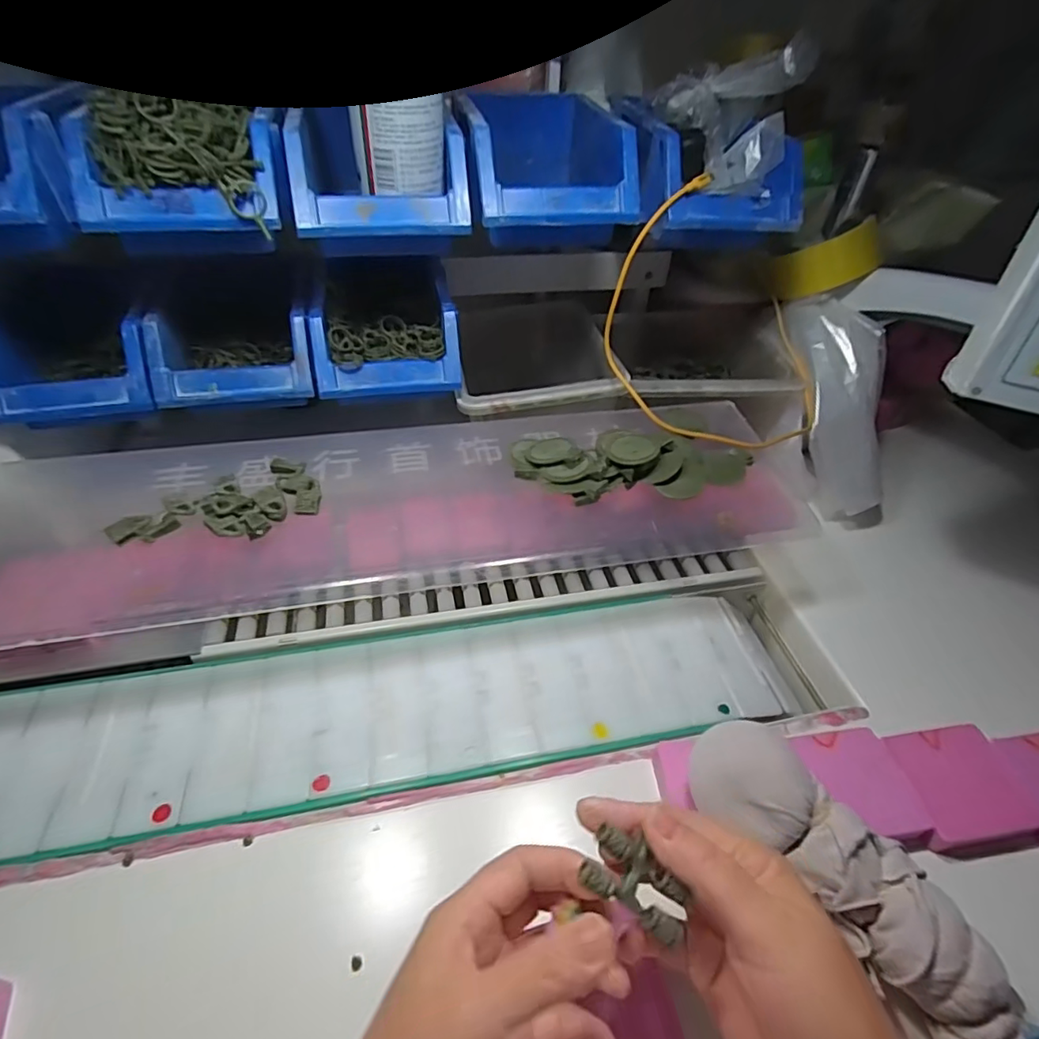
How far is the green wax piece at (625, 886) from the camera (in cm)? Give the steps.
Opposite edges: (582, 862), (685, 939)
Actual size ≈ 5.3 cm
Size in pixels = √((685 - 582)² + (939 - 862)²) = 129 px
Focal length ≈ 560 px
Depth = focal length · actual size / size in pixels = 560 · 5.3 / 129 = 23.0 cm
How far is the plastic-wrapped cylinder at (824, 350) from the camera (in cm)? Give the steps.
Opposite edges: (840, 233), (854, 527)
Actual size ≈ 29.3 cm
Size in pixels = √((854 - 840)² + (527 - 233)²) = 294 px
Depth = focal length · actual size / size in pixels = 560 · 29.3 / 294 = 55.8 cm
